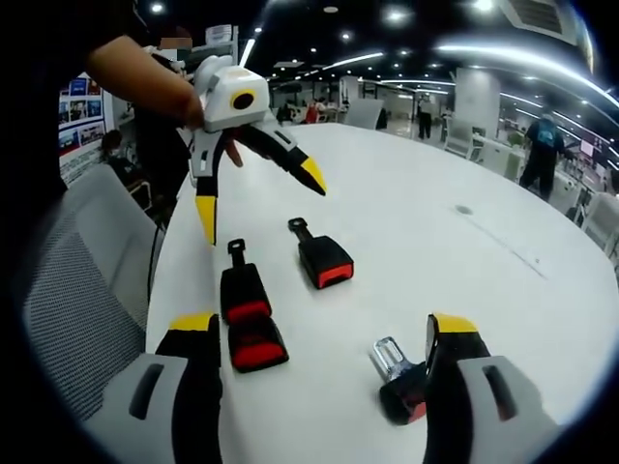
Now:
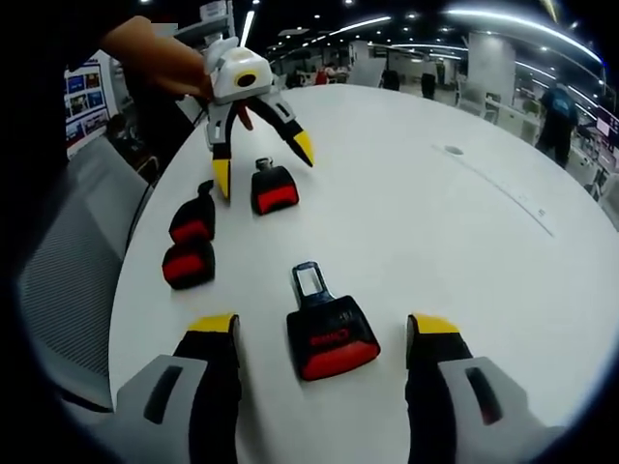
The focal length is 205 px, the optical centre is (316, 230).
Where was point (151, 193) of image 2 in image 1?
[162, 240]
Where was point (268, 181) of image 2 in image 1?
[319, 253]
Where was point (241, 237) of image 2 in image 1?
[297, 309]
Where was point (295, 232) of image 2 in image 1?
[351, 305]
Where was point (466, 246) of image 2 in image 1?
[482, 303]
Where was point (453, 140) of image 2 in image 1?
[457, 195]
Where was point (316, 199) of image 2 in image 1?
[360, 269]
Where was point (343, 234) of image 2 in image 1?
[393, 304]
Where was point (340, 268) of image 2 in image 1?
[398, 335]
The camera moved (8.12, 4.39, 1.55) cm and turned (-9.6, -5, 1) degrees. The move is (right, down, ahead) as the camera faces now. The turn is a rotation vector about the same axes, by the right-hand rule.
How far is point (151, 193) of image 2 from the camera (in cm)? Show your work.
In image 1: (162, 240)
Lens distortion: too large to triangulate
Estimated depth ≈ 34.7 cm
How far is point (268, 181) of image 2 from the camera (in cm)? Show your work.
In image 1: (319, 253)
Lens distortion: small
With the camera's turn undone = (319, 253) rotated by (9.6, 5, -1) degrees = (337, 218)
Parallax in x = 337 − 268 = 69 px
Pixels from centre = 337 − 316 = 21 px
Depth = (focal length × move right − pixels from centre × move ahead) / parallax = (205 × 8.12 − 21 × 1.55) / 69 = (1664.6 − 32.55) / 69 = 1632.05 / 69 = 23.7 cm
